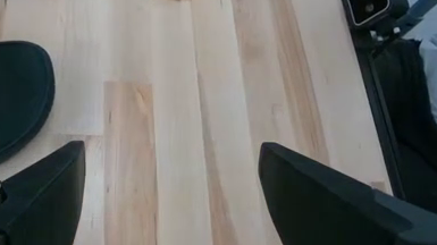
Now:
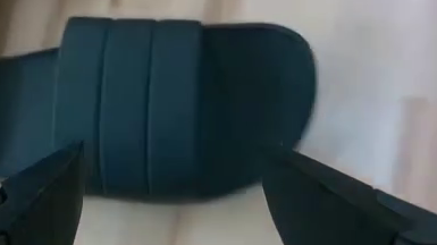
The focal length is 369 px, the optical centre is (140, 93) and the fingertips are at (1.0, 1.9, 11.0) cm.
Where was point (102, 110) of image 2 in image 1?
out of view
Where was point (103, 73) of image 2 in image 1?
out of view
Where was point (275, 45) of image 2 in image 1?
[26, 53]
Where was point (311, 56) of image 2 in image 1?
[49, 59]
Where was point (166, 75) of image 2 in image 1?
out of view
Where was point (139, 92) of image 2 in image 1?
out of view
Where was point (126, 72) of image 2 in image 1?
out of view
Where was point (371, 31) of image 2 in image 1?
[83, 46]
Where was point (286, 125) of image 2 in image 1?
[38, 100]
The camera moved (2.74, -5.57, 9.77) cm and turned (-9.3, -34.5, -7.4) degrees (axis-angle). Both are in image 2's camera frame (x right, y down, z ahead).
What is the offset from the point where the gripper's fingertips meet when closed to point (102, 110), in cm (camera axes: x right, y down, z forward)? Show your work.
In image 1: out of view, so can't triangulate
Estimated depth ≈ 17.7 cm
Right of the camera = (x - centre x) * depth / focal length = (102 - 140) * 17.7 / 369 = -1.8 cm
Down from the camera = (y - centre y) * depth / focal length = (110 - 93) * 17.7 / 369 = 0.8 cm
From the fingertips = (right, down, depth) - fingertips = (-1.8, 0.8, 17.7) - (1.0, 1.9, 11.0) = (-2.8, -1.1, 6.7) cm
Between the fingers? no
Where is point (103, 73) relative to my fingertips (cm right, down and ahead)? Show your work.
In image 1: out of view, so can't triangulate
Estimated depth ≈ 18.0 cm
Right of the camera = (x - centre x) * depth / focal length = (103 - 140) * 18.0 / 369 = -1.8 cm
Down from the camera = (y - centre y) * depth / focal length = (73 - 93) * 18.0 / 369 = -1.0 cm
From the fingertips = (right, down, depth) - fingertips = (-1.8, -1.0, 18.0) - (1.0, 1.9, 11.0) = (-2.8, -2.9, 7.0) cm
Between the fingers? no
